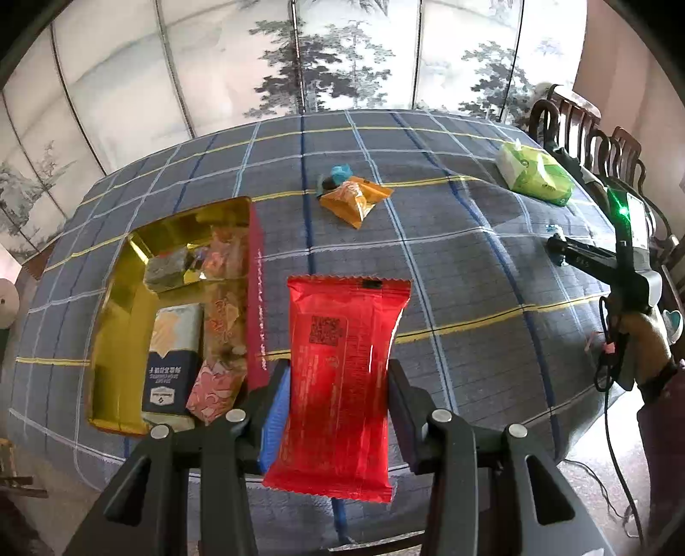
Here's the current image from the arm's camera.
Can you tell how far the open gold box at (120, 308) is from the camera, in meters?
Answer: About 0.218 meters.
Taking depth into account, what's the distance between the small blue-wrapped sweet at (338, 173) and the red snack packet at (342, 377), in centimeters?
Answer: About 27.8 centimeters.
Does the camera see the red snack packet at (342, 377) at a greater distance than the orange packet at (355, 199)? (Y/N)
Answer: N.
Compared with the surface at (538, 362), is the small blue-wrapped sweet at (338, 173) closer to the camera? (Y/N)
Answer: N.
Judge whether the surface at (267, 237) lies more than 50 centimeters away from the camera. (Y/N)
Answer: N.
